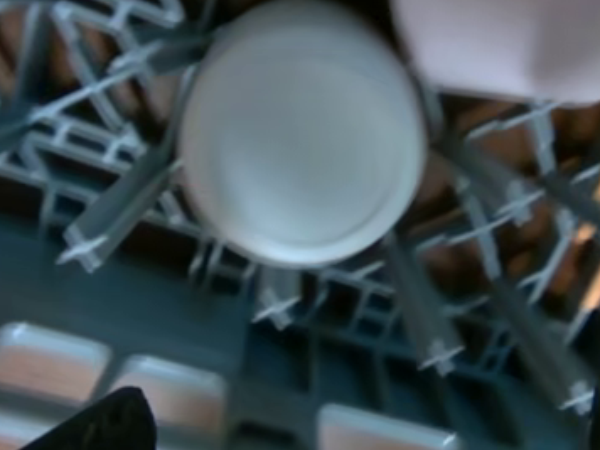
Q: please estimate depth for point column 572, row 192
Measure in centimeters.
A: 20.4 cm
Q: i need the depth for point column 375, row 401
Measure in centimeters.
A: 22.1 cm
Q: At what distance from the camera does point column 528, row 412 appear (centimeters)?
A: 24.1 cm
